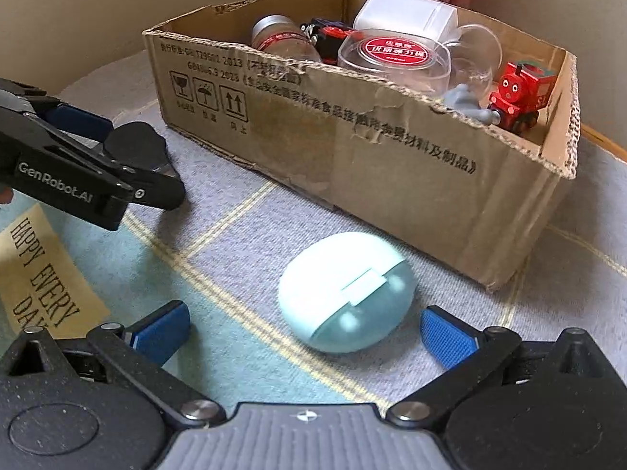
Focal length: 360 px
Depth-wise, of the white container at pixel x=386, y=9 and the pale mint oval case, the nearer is the pale mint oval case.
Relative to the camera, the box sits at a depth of 131 millimetres.
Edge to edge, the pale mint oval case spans 51 millimetres.
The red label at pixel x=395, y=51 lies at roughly 210 millimetres from the camera.
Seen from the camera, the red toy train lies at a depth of 198 millimetres.
